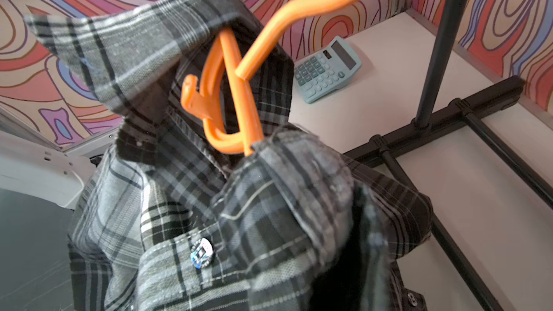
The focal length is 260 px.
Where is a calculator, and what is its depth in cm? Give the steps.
Pixel: (325, 71)
Edges: (298, 89), (354, 51)
Apparent span = sqrt((354 - 298)**2 + (89 - 51)**2) = 68 px
Actual span ~ 14.8 cm
Depth = focal length * actual span / apparent span = 260 * 14.8 / 68 = 56.6 cm
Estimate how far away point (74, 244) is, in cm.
21.0
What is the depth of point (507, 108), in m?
0.48
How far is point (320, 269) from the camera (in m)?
0.07
